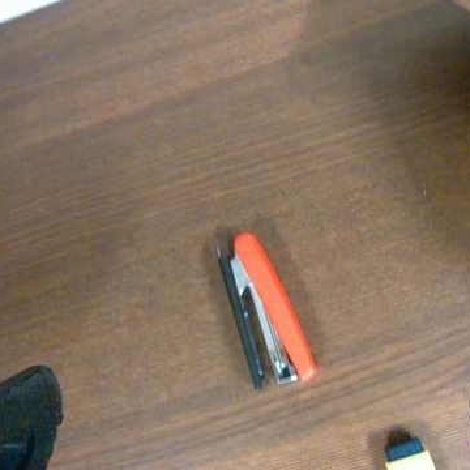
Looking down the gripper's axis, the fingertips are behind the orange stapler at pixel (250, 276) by 16.9 centimetres.
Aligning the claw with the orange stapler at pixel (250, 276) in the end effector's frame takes 1.3 centimetres to the left and 7.5 centimetres down.
